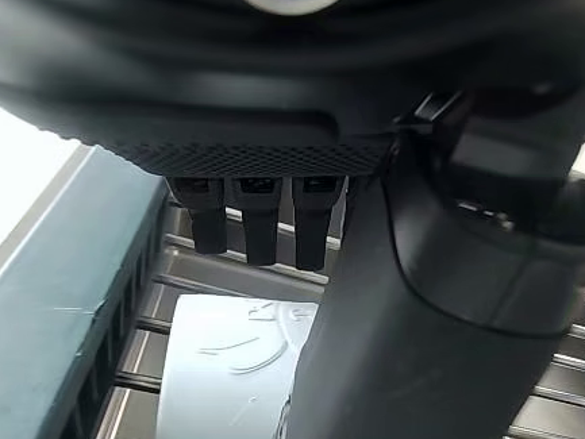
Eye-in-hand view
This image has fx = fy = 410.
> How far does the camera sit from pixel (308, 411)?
7.8 cm.
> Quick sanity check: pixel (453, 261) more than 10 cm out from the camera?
no
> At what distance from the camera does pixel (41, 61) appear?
The camera is 5.4 cm from pixel (41, 61).
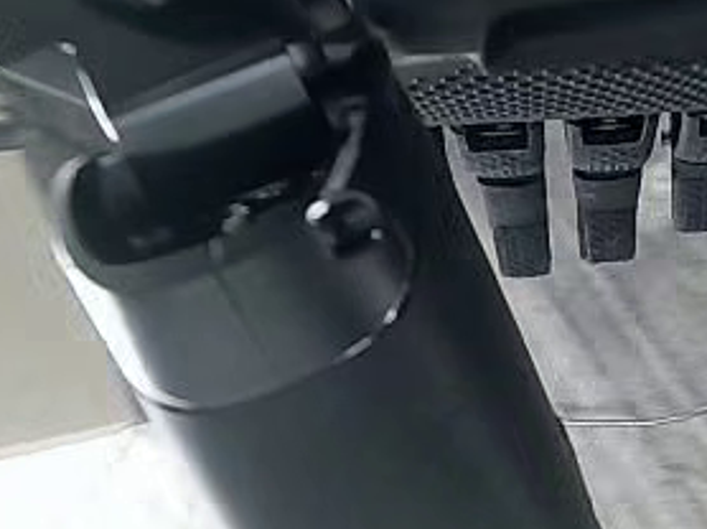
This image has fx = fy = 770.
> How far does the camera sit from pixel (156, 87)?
6.8 cm.
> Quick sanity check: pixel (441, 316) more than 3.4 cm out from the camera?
yes
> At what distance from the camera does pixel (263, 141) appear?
The camera is 6.9 cm from pixel (263, 141).
